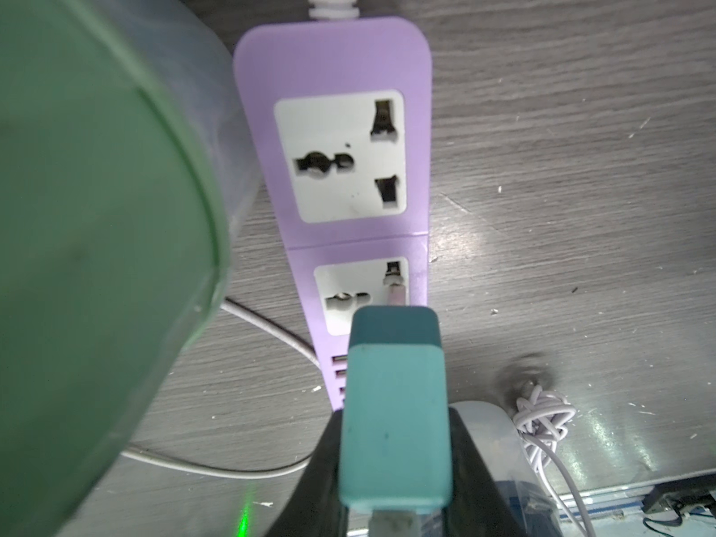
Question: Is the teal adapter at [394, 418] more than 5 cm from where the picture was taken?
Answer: Yes

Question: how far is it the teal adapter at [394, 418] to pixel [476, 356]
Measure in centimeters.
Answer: Around 13.0 cm.

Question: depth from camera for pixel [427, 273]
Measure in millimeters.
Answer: The depth is 109 mm.

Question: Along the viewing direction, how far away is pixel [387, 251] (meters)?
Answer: Looks like 0.102 m.

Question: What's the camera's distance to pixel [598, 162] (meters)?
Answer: Depth: 0.113 m.

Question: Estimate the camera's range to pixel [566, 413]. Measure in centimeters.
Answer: It's about 18.9 cm away.

